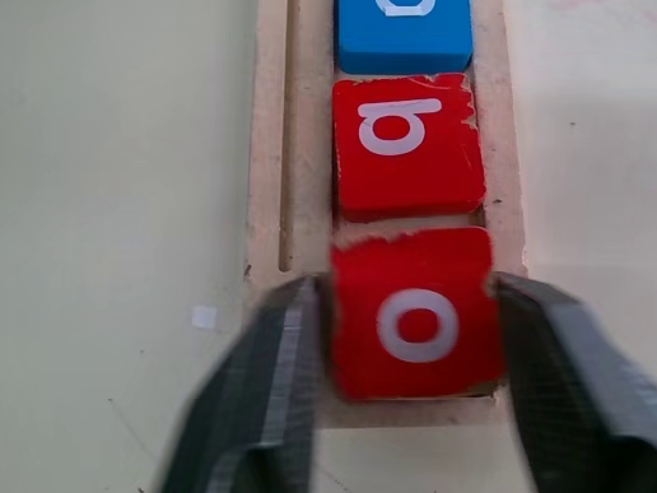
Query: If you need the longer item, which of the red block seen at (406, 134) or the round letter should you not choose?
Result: The round letter.
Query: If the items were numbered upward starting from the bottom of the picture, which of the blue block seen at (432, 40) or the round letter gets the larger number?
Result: The blue block.
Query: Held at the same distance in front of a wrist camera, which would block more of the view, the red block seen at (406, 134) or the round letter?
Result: The red block.
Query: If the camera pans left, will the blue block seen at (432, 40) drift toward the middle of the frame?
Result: No.
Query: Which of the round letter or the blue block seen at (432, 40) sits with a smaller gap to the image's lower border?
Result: The round letter.
